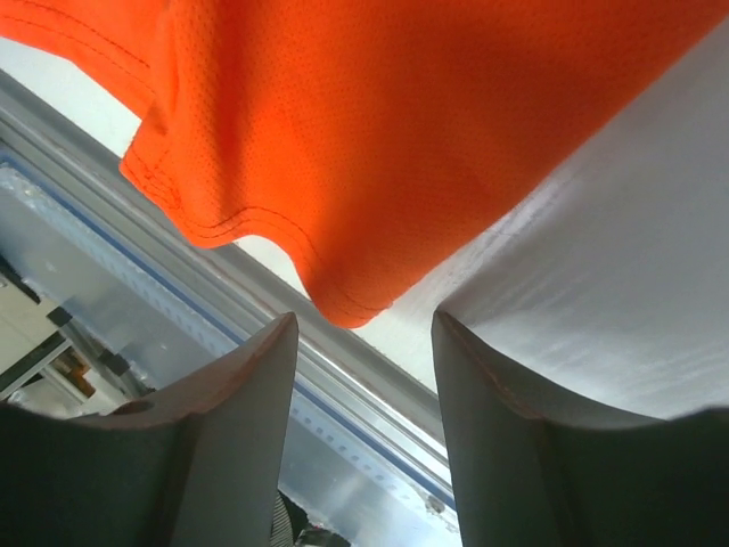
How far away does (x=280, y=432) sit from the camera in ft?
0.401

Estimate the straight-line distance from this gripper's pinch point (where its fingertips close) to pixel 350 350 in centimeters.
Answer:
6.3

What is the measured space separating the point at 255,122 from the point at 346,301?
6.0 cm

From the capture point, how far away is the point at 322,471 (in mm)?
398

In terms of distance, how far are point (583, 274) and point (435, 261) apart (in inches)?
1.40

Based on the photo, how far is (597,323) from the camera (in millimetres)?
111

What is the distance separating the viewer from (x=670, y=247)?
87 millimetres

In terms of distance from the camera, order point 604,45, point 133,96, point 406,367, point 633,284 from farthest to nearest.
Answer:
point 406,367
point 133,96
point 633,284
point 604,45

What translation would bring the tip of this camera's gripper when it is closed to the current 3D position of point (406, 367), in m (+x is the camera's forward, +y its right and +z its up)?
(0.035, 0.018, -0.019)

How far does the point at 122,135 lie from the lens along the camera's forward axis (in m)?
0.190

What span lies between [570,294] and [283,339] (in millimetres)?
77

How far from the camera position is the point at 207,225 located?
0.435ft

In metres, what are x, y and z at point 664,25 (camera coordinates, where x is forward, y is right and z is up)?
(0.063, 0.043, 0.036)

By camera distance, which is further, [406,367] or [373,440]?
[373,440]

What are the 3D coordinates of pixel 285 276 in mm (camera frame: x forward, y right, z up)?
(192, -35, 1)

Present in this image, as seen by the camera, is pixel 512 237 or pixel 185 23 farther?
pixel 512 237

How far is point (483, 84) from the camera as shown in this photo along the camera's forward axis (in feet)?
0.274

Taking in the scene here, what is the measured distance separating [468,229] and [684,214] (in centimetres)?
4.2

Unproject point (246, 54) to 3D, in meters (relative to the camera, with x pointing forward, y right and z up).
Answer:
(0.099, -0.027, 0.050)

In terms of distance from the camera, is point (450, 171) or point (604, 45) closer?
point (604, 45)

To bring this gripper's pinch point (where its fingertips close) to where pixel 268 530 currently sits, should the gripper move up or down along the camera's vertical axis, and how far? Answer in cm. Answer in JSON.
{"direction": "down", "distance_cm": 4.4}

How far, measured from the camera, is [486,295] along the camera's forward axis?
128 millimetres

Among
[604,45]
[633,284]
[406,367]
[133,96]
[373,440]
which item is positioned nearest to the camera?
[604,45]

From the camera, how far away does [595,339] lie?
11.5 centimetres

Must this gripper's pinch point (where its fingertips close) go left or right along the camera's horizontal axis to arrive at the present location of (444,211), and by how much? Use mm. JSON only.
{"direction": "right", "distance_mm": 20}

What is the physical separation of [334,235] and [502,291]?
51 mm

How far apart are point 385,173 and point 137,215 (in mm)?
181
